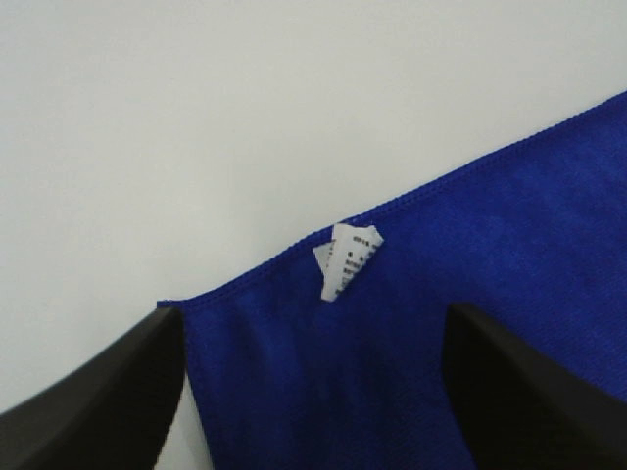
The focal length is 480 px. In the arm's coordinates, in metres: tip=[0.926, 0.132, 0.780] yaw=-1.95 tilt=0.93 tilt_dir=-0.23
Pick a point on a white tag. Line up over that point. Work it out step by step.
White tag: at (345, 257)
Going straight down, the gripper lands at: (335, 382)
Error right in the image ~ 0.007 m
Error up in the image ~ 0.040 m
Image right, in the arm's axes = (cos(yaw), sin(yaw)) = (cos(-1.95), sin(-1.95)) = (-0.370, -0.929)
Image up, in the arm's axes = (-sin(yaw), cos(yaw)) = (0.929, -0.370)
Move = error right * image right + error up * image up = 0.007 * (-0.370, -0.929) + 0.040 * (0.929, -0.370) = (0.035, -0.021) m
Target = tip + move = (0.926, 0.132) + (0.035, -0.021) = (0.961, 0.111) m
Distance to move = sqrt(0.035**2 + (-0.021)**2) = 0.041 m
Already lined up (within 0.02 m)? 0.041 >= 0.02, so no
